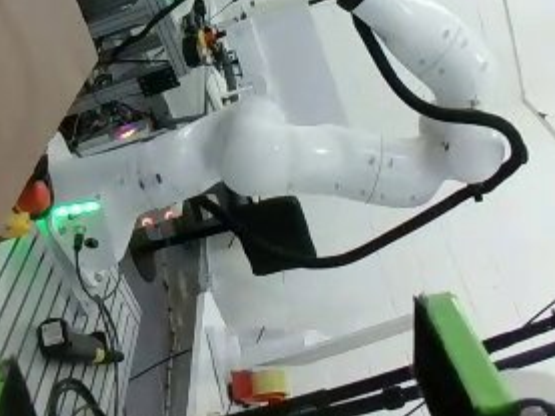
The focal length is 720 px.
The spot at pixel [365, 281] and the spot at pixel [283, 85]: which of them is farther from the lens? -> spot at pixel [365, 281]
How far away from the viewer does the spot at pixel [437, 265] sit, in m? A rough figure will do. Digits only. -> 4.0
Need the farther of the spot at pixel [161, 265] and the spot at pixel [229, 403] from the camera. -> spot at pixel [161, 265]
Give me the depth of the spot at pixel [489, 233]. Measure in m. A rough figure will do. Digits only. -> 4.1
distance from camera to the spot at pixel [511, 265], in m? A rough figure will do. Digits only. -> 3.8
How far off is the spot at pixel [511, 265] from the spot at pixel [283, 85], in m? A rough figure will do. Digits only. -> 1.7
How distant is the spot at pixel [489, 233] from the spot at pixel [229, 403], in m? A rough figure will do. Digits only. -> 3.0
